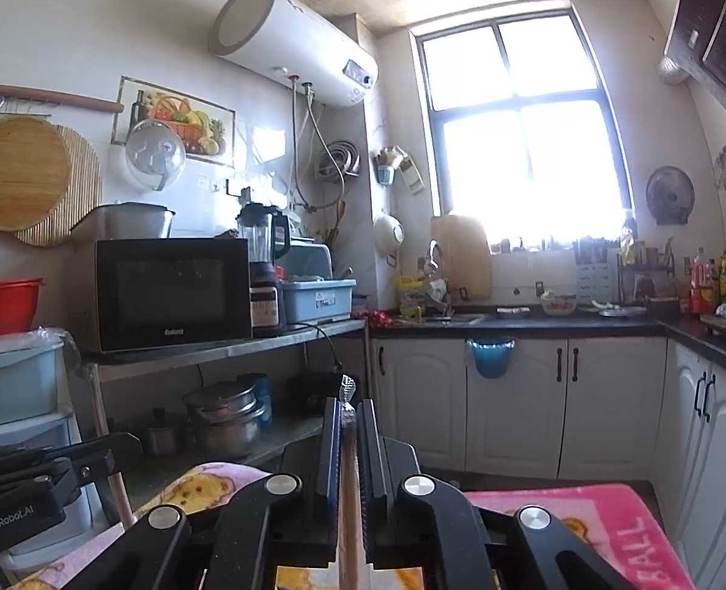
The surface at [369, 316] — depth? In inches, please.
roughly 63.9 in
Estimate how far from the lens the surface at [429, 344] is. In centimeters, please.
roughly 151.5 cm
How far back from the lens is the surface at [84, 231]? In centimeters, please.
roughly 77.8 cm
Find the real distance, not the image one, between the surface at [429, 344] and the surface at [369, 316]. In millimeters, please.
roughly 291 mm
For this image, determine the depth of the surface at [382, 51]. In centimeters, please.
roughly 220.1 cm
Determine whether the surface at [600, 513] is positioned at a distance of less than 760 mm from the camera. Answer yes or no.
yes
